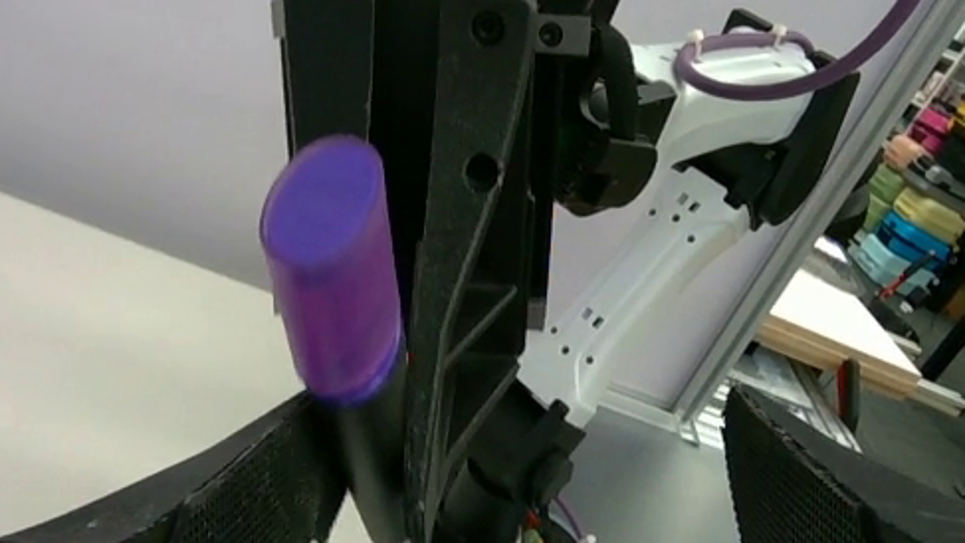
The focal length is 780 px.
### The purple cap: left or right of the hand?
left

